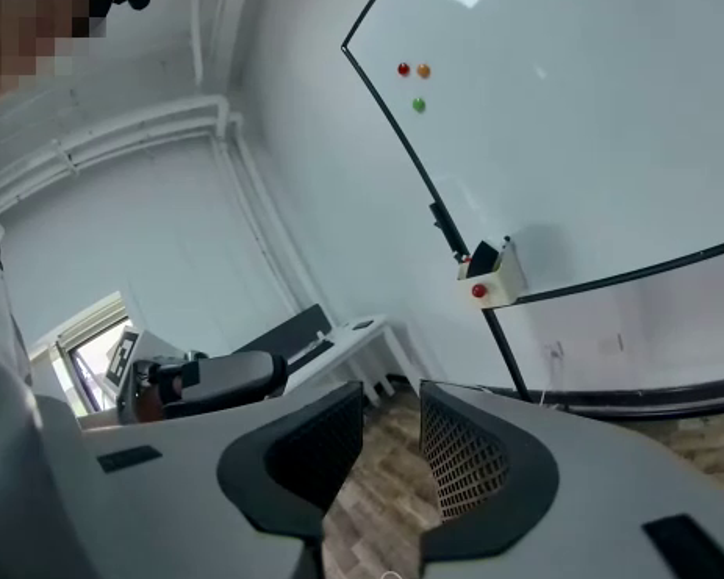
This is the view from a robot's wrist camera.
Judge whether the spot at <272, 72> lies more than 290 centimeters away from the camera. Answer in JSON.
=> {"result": false}
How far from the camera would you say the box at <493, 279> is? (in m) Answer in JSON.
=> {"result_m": 0.433}
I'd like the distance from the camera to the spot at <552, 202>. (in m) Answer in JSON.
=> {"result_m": 0.346}
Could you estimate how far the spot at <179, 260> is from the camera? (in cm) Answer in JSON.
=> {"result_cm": 152.7}
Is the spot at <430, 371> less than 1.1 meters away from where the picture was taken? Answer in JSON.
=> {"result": false}
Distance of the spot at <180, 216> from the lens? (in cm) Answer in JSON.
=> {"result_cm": 155.4}
